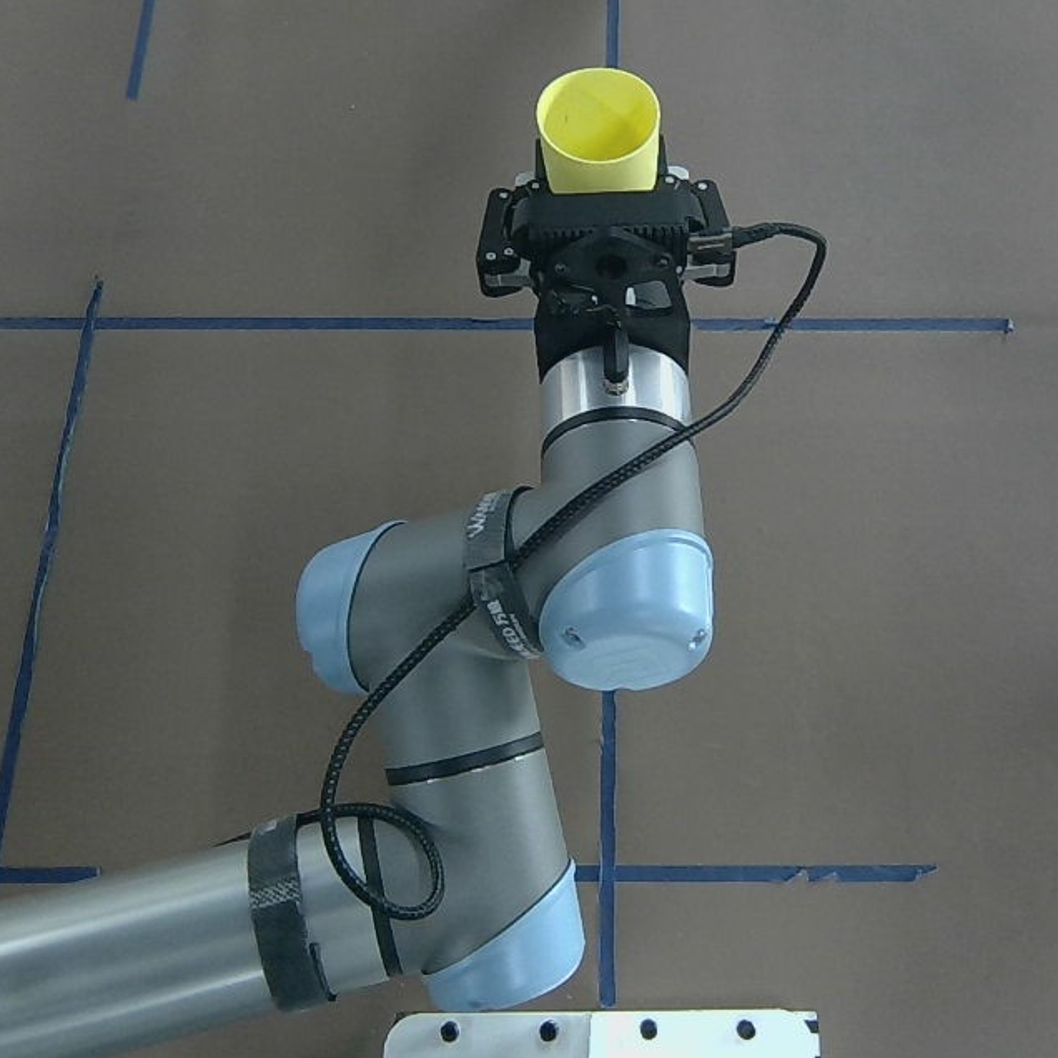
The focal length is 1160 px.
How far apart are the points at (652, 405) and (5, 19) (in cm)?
79.1
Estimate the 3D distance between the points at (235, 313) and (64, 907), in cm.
50.9
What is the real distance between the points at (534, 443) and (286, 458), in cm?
18.3
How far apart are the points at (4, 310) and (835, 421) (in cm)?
64.3
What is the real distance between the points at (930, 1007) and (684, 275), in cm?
48.1
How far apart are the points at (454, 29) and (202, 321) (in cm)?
33.1
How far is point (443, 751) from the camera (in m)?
0.519
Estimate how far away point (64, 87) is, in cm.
97.4
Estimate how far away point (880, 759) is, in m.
0.785
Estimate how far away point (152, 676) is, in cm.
79.7
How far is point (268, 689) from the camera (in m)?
0.797
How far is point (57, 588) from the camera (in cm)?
82.1
